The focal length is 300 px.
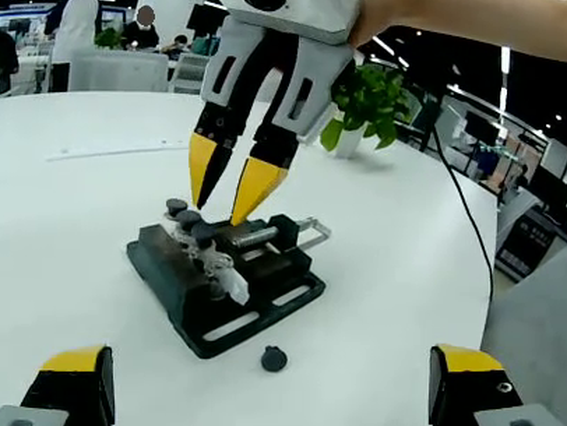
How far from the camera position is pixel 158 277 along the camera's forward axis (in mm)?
204

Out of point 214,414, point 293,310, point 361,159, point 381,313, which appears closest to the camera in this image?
point 214,414

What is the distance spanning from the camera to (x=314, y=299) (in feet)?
0.915

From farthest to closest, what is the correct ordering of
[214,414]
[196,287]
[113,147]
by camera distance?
[113,147], [196,287], [214,414]

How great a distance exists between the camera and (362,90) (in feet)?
2.221

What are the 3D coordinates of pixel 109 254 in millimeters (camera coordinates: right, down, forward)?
(-163, 38, 241)

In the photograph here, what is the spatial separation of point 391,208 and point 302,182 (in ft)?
0.644

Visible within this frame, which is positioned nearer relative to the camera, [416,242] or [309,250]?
[309,250]

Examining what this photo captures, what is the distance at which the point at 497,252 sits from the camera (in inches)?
86.88

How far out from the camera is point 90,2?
1.343m

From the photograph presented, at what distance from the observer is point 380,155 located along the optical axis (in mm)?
1063

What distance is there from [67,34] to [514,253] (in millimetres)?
4017

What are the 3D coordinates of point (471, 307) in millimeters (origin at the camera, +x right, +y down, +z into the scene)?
(272, 132, 346)

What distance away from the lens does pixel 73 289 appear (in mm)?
190

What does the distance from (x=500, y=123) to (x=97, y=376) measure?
6.174 m

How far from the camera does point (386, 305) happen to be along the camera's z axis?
11.89 inches

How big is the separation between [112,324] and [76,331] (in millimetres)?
30

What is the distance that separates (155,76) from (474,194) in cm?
152.6

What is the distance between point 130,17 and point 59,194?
5.831 m

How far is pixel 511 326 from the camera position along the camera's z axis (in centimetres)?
27.1

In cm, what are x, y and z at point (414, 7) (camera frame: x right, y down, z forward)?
(10.3, -15.9, 17.1)

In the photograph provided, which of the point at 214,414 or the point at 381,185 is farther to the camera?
the point at 381,185

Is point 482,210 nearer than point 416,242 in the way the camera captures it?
No
